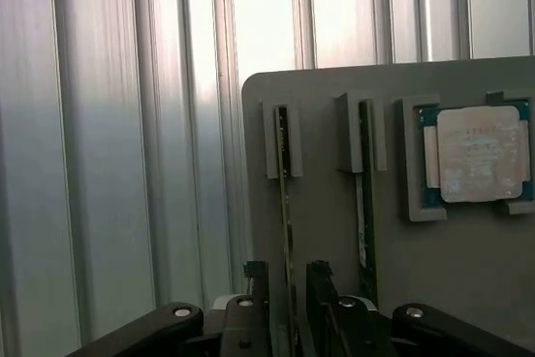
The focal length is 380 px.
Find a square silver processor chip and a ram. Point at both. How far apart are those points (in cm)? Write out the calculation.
Square silver processor chip: at (477, 155), depth ≈ 17.3 cm
Ram: at (287, 209), depth ≈ 17.8 cm
Difference across the image ≈ 9.0 cm
Depth difference = 17.8 - 17.3 = 0.5 cm
Total distance = √(difference across the image² + depth difference²) = √(9.0² + 0.5²) = 9.0 cm
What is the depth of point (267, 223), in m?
0.19
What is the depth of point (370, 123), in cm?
16.3
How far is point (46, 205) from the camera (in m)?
0.19
